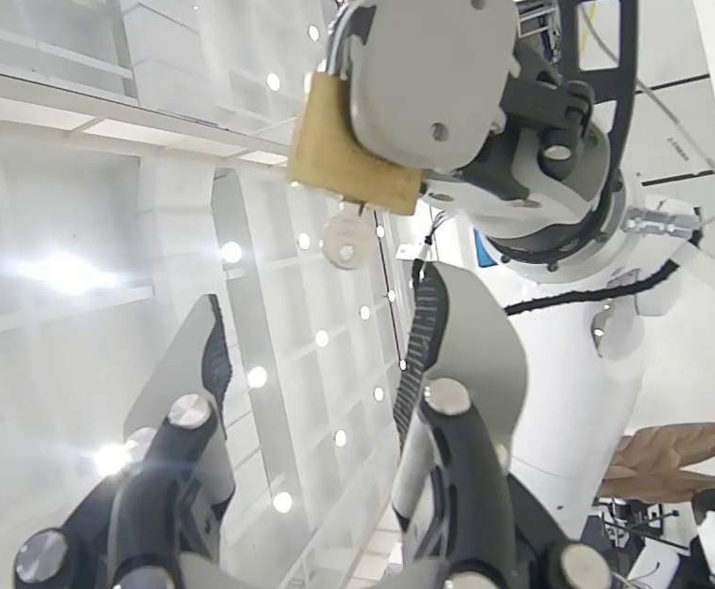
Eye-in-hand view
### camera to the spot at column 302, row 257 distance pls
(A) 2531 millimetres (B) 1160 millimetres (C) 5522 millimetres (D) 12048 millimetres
C

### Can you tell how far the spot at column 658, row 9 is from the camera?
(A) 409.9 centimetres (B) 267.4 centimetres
B

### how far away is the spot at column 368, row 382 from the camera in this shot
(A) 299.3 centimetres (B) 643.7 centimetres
B

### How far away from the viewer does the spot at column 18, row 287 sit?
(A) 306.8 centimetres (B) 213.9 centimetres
A

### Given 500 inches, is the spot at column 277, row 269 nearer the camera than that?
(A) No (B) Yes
B

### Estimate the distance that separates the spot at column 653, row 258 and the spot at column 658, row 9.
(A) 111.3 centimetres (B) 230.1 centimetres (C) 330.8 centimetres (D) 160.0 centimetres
C

